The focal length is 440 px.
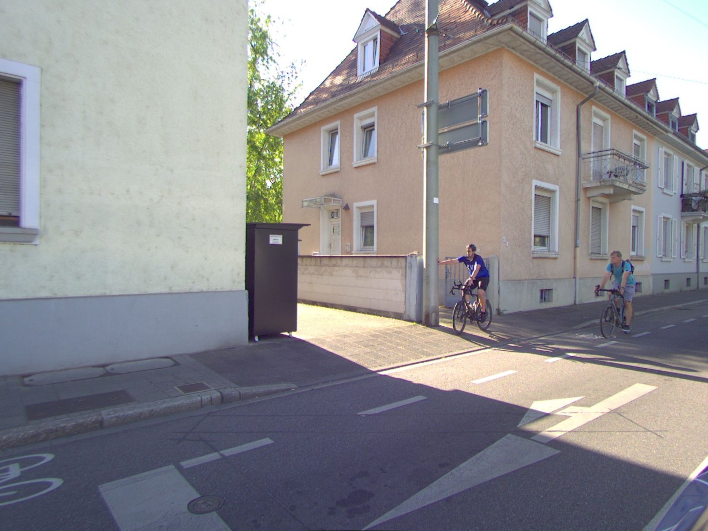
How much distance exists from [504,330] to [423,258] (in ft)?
7.57

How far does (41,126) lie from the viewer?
17.8 ft

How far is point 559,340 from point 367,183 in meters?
9.57

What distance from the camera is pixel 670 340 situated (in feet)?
28.4

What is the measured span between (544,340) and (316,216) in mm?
12102

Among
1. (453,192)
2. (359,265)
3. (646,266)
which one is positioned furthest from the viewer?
(646,266)

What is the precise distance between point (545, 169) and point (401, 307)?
7.05 metres

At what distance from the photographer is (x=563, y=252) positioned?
14473 millimetres

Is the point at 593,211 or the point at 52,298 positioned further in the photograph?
the point at 593,211

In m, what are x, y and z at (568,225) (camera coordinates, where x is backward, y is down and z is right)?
(-14.66, -1.30, 7.19)

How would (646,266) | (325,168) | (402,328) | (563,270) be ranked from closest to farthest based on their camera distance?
(402,328), (563,270), (325,168), (646,266)

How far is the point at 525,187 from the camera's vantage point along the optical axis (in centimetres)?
1290

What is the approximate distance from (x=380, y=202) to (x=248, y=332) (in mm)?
9563

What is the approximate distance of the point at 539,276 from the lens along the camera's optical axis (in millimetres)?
13441

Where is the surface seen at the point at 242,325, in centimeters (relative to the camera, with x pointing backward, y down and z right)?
(-715, 94, -181)

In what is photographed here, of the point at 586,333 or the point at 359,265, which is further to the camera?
the point at 359,265

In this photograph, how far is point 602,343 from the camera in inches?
330

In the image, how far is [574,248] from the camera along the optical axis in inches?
589

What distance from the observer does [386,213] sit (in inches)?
613

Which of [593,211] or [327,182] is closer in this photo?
[593,211]

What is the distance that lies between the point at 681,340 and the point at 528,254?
4798mm

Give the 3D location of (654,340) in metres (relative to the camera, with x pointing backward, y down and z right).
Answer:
(-8.74, 1.44, 5.97)

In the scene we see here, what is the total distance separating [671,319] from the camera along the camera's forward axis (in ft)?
39.3
